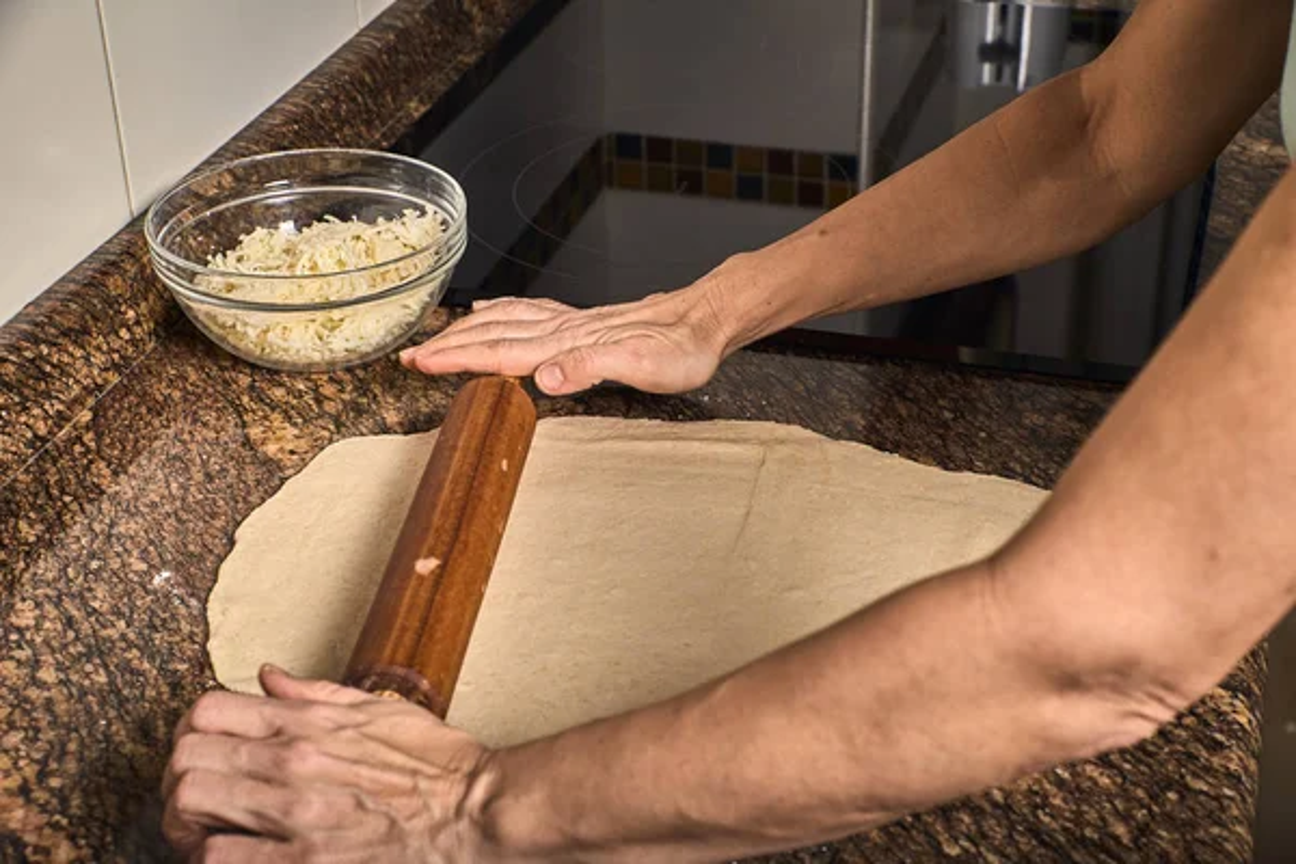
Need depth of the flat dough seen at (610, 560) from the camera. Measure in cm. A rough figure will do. Roughly 139cm from the viewpoint.
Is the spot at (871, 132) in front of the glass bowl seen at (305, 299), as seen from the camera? No
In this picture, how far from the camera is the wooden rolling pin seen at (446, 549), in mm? Somewhere near 1311mm.
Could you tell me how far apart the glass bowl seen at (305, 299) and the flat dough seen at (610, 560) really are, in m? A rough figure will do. About 0.27m, straight-line.
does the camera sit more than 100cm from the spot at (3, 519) Yes
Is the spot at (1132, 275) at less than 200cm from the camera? Yes
